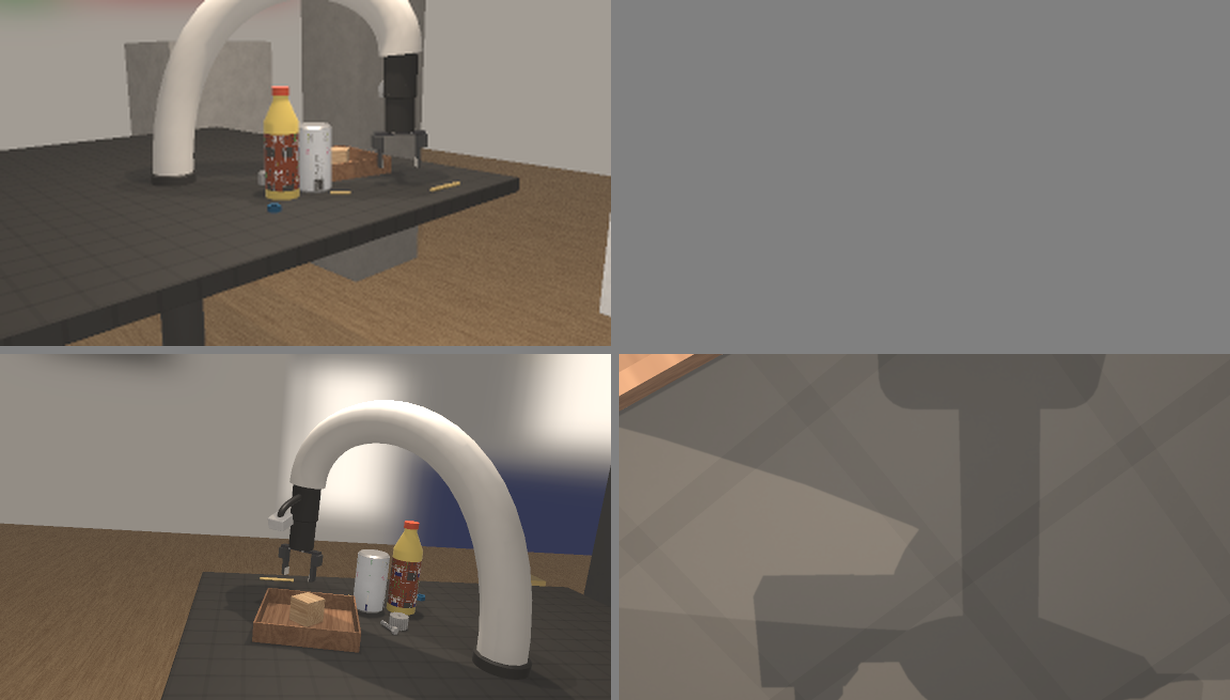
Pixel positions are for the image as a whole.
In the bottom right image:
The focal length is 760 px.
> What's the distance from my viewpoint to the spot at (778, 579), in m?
0.173 meters
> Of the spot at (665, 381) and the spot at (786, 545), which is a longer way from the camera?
the spot at (786, 545)
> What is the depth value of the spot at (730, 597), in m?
0.175 meters
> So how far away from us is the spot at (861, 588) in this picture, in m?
0.173 meters
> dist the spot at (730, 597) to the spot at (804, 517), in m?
0.026 meters
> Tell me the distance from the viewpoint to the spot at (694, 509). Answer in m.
0.169 meters
